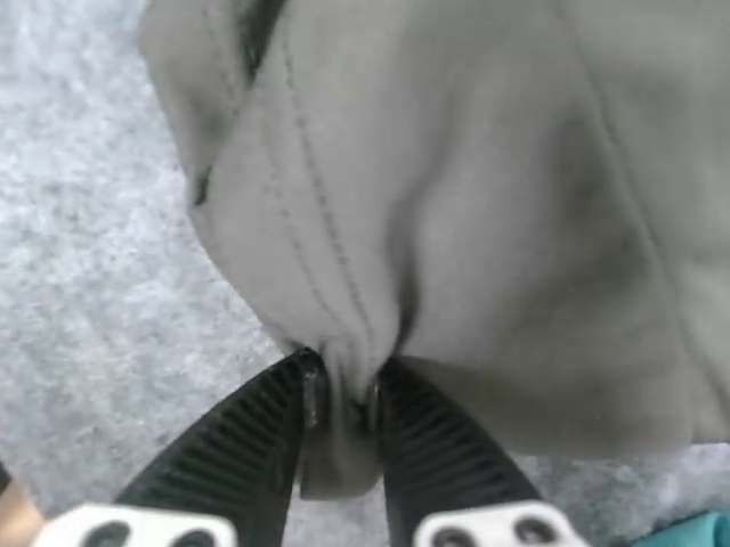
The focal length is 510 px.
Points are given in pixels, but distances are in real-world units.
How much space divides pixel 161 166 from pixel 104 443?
66mm

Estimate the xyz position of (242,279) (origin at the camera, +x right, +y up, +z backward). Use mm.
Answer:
(-27, -1, -103)

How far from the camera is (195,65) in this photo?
8.6cm

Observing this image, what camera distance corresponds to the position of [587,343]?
0.388ft

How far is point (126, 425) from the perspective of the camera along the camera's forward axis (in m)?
0.115

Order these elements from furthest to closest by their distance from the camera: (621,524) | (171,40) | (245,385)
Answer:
(621,524)
(245,385)
(171,40)

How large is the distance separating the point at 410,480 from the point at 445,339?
0.037 m

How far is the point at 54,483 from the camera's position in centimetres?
12.0

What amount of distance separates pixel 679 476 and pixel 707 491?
0.46 inches

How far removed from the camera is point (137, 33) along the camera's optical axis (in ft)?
0.278

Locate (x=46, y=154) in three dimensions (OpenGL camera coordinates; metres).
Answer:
(-0.059, 0.021, -0.092)

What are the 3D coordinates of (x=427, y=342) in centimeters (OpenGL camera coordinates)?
(1.2, -1.6, -11.9)

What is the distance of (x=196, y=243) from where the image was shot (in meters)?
0.100

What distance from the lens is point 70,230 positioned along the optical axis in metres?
0.097

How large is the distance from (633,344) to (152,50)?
0.115 meters

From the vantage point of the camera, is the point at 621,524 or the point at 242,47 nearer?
the point at 242,47

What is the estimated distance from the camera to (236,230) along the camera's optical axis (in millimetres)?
98

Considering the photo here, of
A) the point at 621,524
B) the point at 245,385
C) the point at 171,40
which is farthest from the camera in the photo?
the point at 621,524

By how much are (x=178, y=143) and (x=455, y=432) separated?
2.88 inches

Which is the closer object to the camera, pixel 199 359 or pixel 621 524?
pixel 199 359

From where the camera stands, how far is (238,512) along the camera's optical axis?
80mm

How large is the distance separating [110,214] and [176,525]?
57 millimetres

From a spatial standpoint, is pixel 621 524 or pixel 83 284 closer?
pixel 83 284
